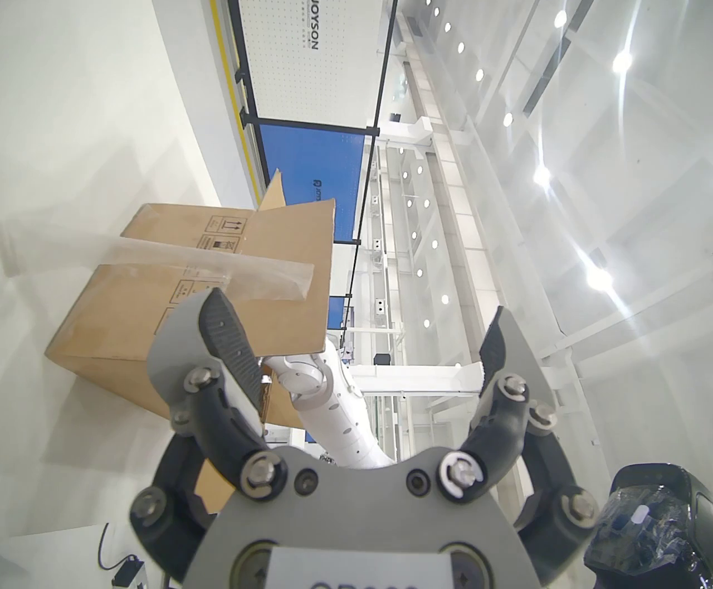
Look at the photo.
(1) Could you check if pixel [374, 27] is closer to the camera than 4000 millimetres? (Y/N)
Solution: Y.
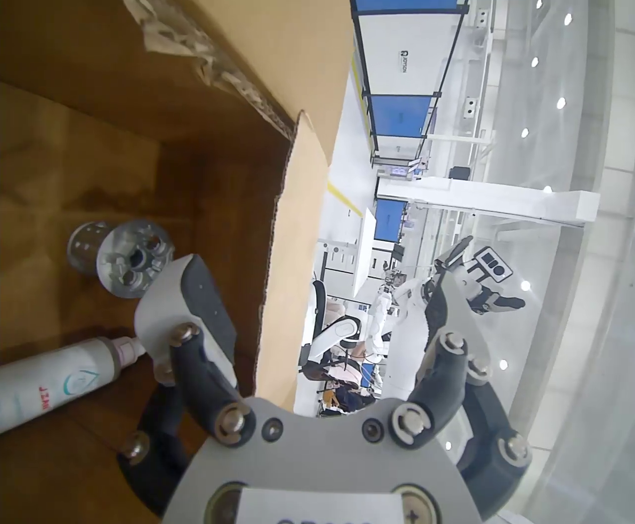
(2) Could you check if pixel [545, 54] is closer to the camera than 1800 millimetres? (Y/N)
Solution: N.
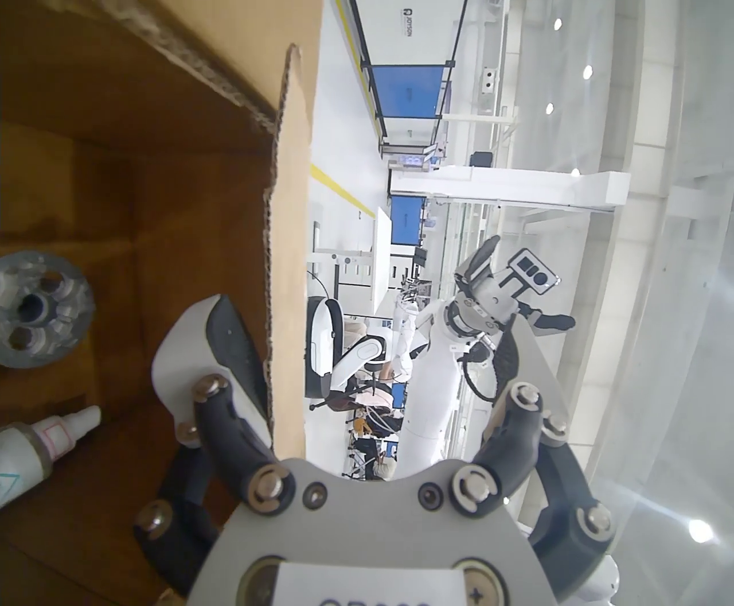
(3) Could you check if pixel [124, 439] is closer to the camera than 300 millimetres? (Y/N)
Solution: Y.
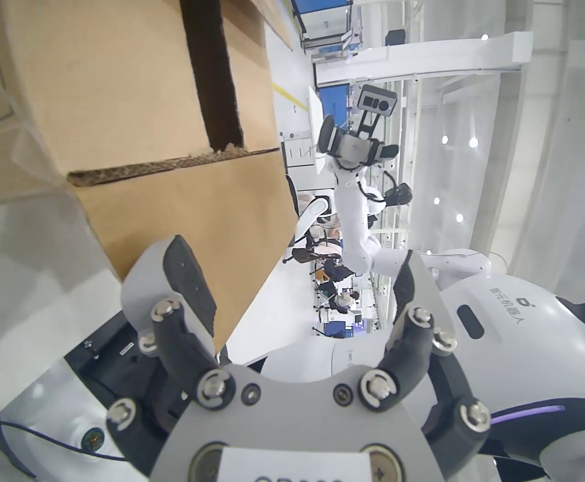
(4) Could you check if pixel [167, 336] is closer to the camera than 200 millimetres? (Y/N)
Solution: Y.
